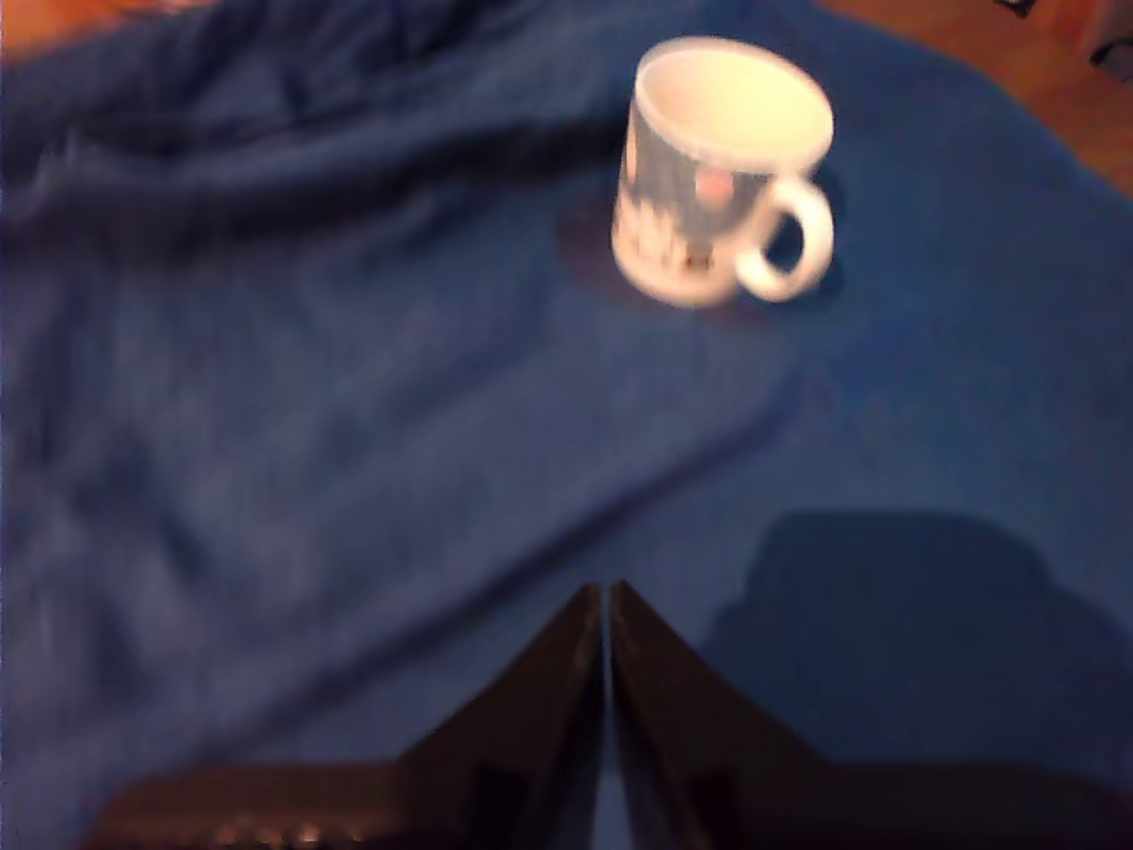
- the cup_width: 7.6 centimetres
- physical length of the cup: 10.9 centimetres
